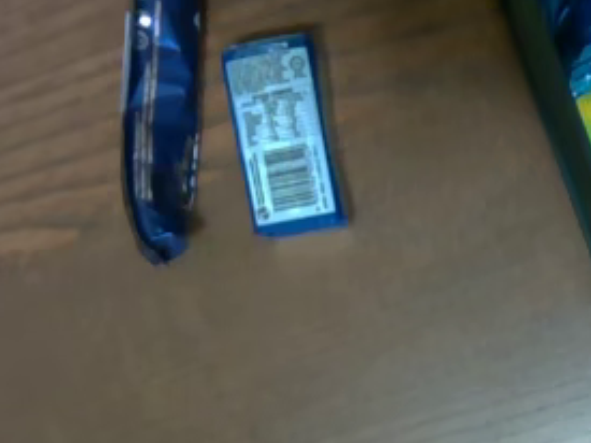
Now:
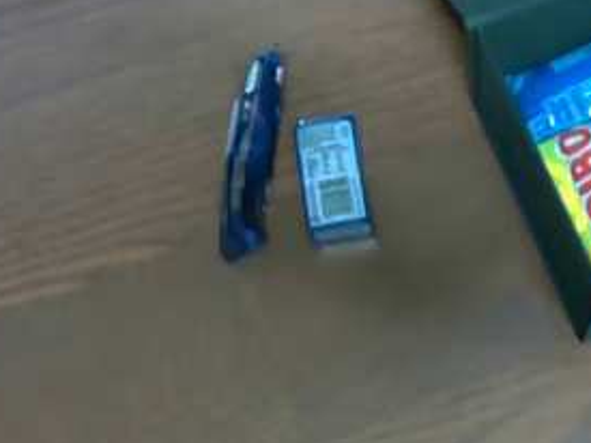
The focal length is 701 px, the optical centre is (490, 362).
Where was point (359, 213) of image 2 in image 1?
[325, 206]
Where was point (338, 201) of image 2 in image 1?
[293, 184]
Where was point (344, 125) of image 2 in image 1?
[297, 55]
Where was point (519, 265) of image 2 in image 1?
[559, 275]
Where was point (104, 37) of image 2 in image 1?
out of view
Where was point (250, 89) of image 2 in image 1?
out of view
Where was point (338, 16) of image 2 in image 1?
out of view
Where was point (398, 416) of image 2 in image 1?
out of view
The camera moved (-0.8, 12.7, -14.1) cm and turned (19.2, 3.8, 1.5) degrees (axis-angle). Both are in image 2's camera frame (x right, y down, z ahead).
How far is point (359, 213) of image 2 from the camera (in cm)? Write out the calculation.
Match in image 1: (325, 206)
Lens distortion: small
With the camera's turn undone = (325, 206) rotated by (-19.2, -3.8, -1.5) degrees = (277, 448)
Disparity in y = 448 - 213 = 235 px
Pixels from centre = 448 - 362 = 86 px
Depth = (focal length * move down - pixels from centre * move ahead) / disparity = (701 * 12.7 - 86 * (-14.1)) / 235 = (8902.7 - (-1212.6)) / 235 = 10115.3 / 235 = 43.0 cm
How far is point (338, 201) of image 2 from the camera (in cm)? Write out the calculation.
Match in image 1: (293, 184)
Lens distortion: small
With the camera's turn undone = (293, 184) rotated by (-19.2, -3.8, -1.5) degrees = (246, 427)
Disparity in y = 427 - 201 = 226 px
Pixels from centre = 427 - 362 = 65 px
Depth = (focal length * move down - pixels from centre * move ahead) / disparity = (701 * 12.7 - 65 * (-14.1)) / 226 = (8902.7 - (-916.5)) / 226 = 9819.2 / 226 = 43.4 cm
